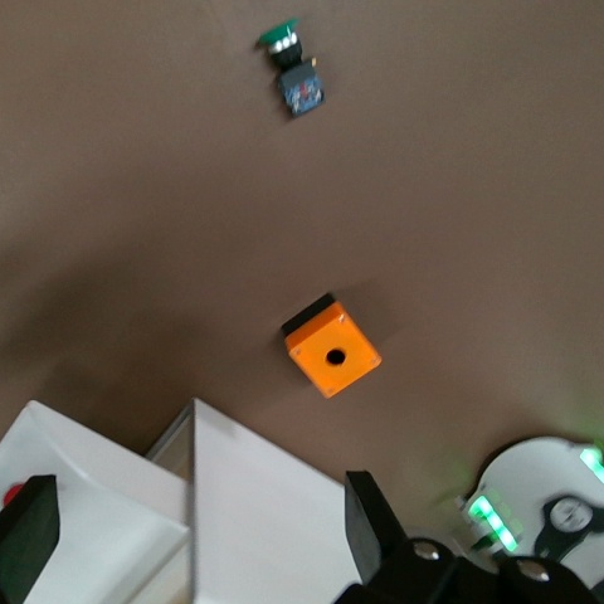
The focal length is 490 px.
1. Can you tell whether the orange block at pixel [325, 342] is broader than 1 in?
Yep.
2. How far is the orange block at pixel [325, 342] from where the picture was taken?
52.0 cm, roughly.
